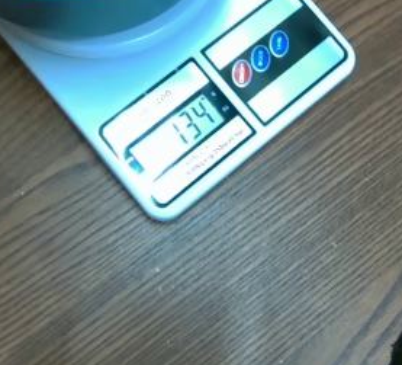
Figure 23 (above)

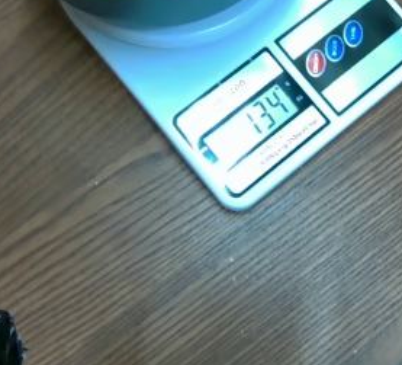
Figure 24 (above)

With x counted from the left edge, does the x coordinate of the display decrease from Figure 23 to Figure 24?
No

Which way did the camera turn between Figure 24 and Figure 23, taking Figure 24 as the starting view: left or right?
Right

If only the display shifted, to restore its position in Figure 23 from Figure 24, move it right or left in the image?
Left

